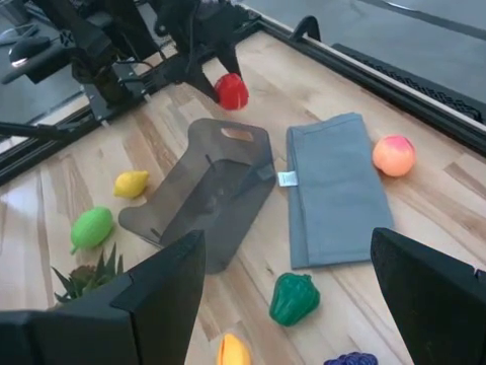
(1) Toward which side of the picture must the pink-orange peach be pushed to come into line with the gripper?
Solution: left
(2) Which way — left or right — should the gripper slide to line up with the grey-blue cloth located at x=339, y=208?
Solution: right
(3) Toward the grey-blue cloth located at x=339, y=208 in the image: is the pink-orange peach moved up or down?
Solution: down
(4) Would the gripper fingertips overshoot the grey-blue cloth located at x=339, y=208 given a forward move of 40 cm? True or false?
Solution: true
